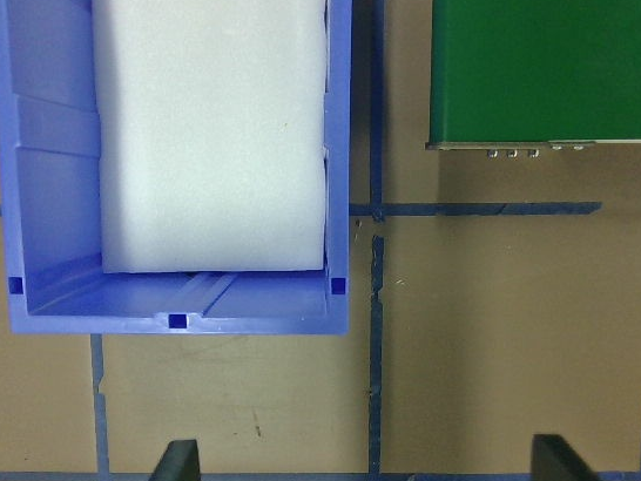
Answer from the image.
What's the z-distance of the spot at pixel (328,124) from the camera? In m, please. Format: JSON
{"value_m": 0.308}
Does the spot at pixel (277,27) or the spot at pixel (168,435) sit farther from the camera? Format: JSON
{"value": "spot at pixel (168,435)"}
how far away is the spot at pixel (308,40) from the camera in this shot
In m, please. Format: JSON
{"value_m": 0.403}
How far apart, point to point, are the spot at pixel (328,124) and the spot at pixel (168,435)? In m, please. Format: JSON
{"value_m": 0.321}
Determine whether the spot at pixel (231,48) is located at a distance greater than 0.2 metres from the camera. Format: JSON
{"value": true}
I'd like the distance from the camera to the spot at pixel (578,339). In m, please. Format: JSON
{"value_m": 0.456}
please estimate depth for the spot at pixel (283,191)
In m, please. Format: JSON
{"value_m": 0.416}
